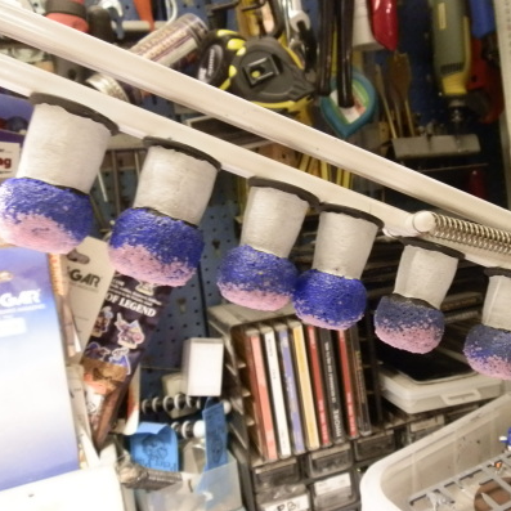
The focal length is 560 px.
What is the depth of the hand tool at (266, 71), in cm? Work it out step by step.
Edge pixels: (228, 87), (314, 87)
Physical span across the line of sight ≈ 9.3 cm
Span in the image = 314 - 228 = 86 px
Depth = focal length × physical span / span in the image = 560 × 9.3 / 86 = 60.6 cm
